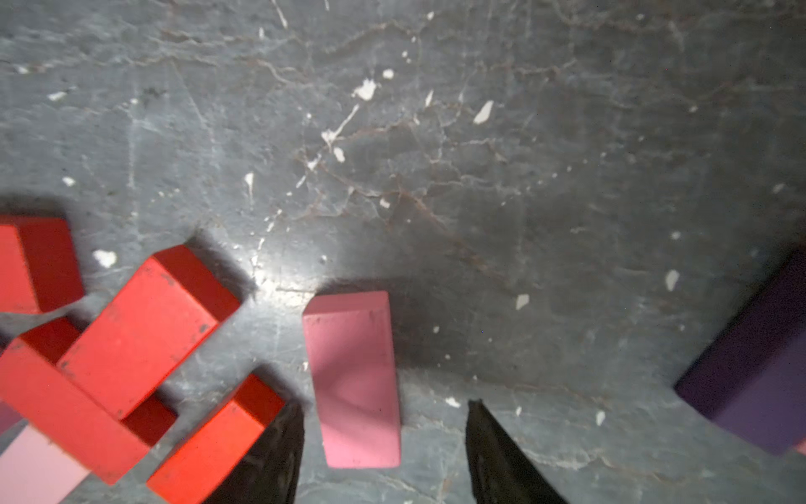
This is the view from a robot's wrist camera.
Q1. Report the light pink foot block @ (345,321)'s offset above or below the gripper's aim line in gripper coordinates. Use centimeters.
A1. up: 2.8

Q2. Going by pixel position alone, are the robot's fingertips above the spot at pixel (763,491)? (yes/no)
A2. yes

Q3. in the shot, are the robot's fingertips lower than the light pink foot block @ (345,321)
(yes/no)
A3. yes

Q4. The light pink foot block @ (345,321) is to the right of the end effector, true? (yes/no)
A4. no

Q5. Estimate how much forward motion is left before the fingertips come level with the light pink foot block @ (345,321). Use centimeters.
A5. 1.0

